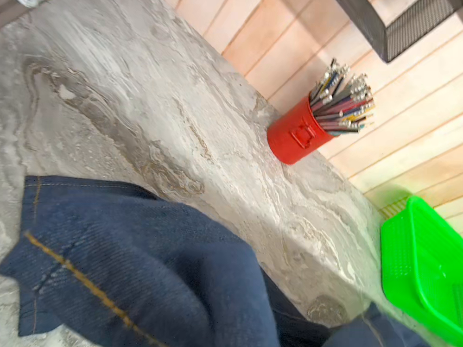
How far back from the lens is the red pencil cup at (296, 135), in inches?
22.8 inches.
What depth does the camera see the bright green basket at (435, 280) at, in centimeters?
83.7 centimeters.
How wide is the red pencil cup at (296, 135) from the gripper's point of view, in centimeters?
10.7 centimeters.
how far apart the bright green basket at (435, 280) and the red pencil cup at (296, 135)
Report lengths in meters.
0.590 meters.
